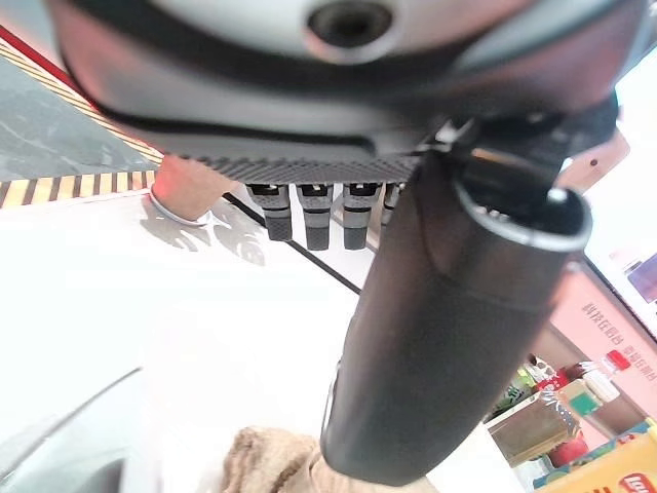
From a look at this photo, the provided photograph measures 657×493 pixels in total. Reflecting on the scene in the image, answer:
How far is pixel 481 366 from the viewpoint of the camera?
6.3cm

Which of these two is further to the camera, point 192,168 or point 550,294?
point 192,168

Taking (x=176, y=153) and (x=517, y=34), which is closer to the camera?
(x=517, y=34)

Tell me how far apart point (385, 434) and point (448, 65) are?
8.1 centimetres

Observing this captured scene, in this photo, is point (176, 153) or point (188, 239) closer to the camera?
point (176, 153)

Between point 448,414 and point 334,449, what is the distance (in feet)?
0.128

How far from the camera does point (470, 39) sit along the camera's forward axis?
41mm

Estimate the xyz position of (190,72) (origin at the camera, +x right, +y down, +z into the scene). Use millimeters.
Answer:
(-22, -28, 45)

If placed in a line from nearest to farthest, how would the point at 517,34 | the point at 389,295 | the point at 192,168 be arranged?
the point at 517,34 < the point at 389,295 < the point at 192,168

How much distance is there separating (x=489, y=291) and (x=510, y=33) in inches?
1.42

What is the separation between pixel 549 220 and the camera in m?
0.054

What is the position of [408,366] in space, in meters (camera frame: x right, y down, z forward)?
(0.014, 0.023, 0.068)

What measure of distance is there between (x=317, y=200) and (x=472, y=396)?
11.0 cm

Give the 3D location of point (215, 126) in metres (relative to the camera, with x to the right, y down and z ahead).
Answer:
(-0.023, -0.025, 0.057)

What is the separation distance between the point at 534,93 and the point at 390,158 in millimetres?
27

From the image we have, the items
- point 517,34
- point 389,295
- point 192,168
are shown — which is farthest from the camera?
point 192,168

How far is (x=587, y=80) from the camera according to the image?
1.80 inches

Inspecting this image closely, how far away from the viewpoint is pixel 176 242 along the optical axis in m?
0.922

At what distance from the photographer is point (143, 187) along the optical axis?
3.285 feet

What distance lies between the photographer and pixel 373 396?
76 mm

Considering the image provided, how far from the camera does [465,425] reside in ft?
0.245

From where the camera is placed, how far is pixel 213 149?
2.51 inches

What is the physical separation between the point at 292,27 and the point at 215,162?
3.9 centimetres
